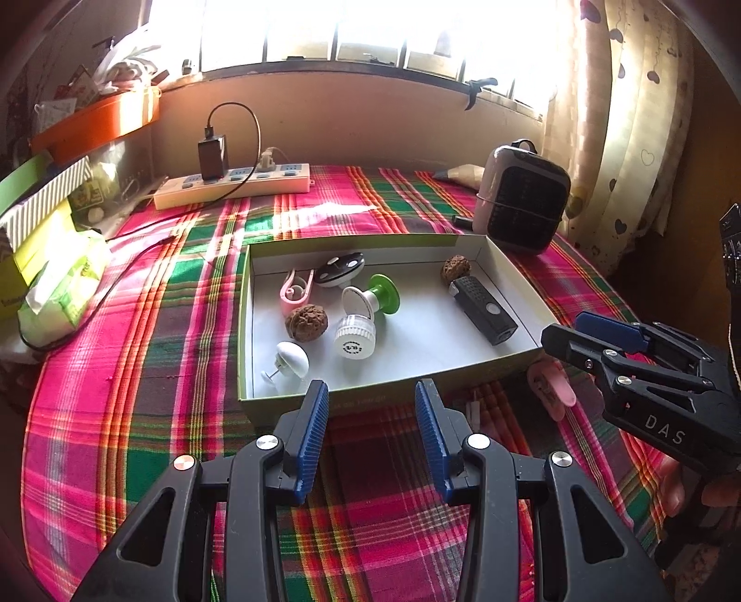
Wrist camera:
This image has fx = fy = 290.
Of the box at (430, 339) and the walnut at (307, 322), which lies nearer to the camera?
Pretty sure it's the walnut.
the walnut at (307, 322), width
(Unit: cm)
Best guess: 2.9 cm.
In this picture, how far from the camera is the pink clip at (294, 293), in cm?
Depth: 21.9 cm.
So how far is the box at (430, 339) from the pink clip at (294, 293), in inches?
They're about 4.4 in apart.
